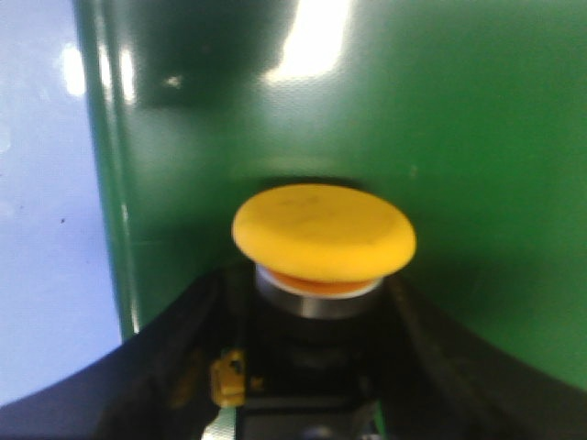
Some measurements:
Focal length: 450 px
Question: Distance of point [555, 57] from the lens? A rough figure will do.
Answer: ~12 cm

Question: Distance of point [430, 281] from the lens? A rough figure will do.
Answer: ~14 cm

Question: Distance of point [263, 181] from the lens? A rough figure will do.
Answer: ~12 cm

Question: Distance of point [179, 40] from the lens? A rough figure will do.
Answer: ~11 cm

